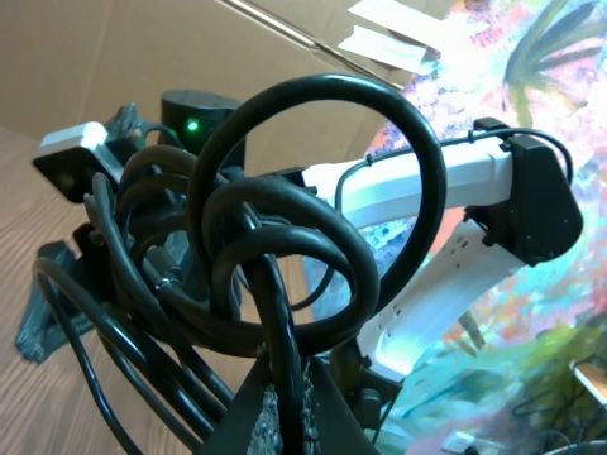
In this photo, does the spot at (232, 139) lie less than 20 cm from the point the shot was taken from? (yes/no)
Yes
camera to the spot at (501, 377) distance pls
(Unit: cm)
Around 137.8 cm
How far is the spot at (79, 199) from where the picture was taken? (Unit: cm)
Around 26.3 cm
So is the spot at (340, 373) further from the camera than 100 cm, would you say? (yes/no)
No
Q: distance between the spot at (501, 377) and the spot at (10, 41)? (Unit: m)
Around 1.617 m
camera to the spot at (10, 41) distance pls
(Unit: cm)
Around 77.6 cm
